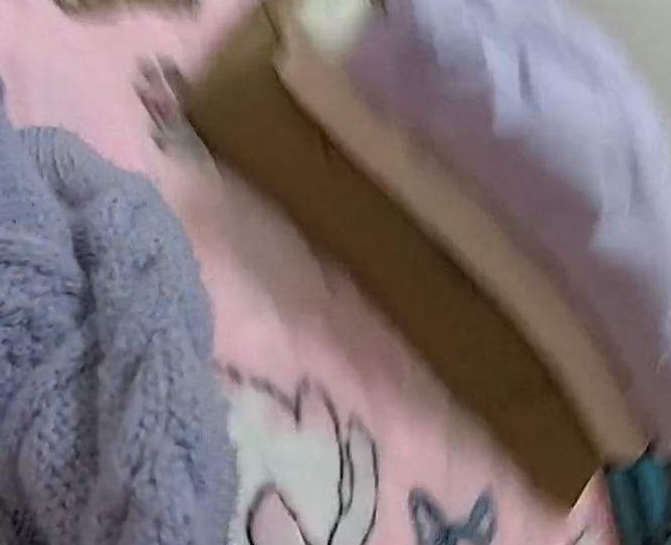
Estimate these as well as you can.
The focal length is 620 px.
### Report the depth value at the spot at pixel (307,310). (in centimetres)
50.7 cm

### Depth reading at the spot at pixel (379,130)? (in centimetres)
45.8 cm

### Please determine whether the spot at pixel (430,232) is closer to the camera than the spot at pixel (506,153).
No

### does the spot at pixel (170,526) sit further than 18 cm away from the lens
No

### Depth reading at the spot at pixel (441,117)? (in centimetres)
41.1 cm

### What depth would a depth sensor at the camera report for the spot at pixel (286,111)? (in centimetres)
49.3 cm

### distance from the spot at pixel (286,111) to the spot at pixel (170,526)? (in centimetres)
45.1 cm

